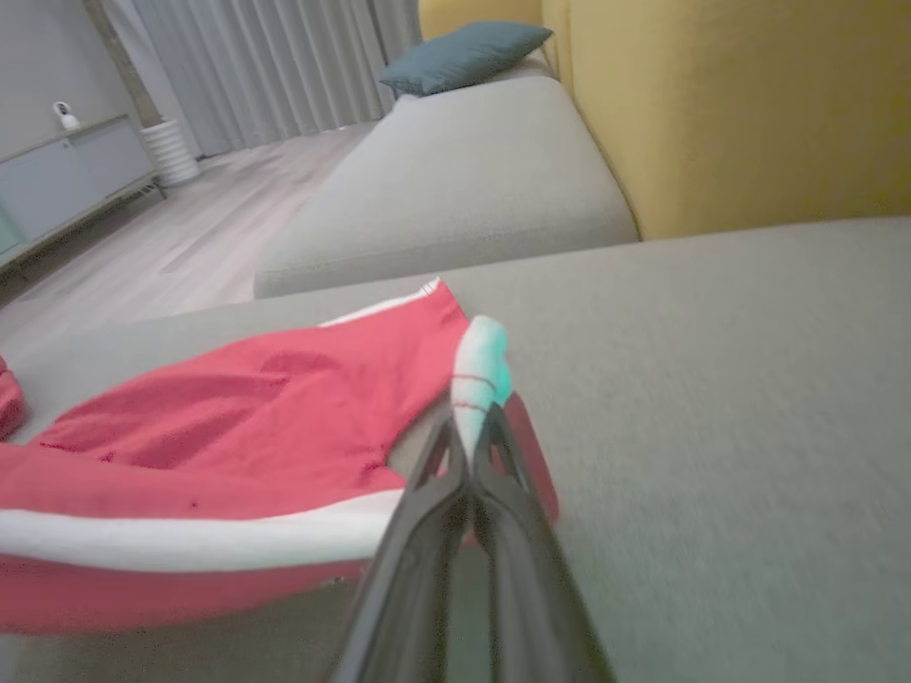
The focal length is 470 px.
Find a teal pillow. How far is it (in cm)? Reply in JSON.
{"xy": [467, 55], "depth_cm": 147.4}
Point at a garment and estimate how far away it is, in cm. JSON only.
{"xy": [158, 544], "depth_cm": 15.1}
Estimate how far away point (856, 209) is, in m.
0.49
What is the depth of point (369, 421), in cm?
28.4
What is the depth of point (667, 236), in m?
0.57
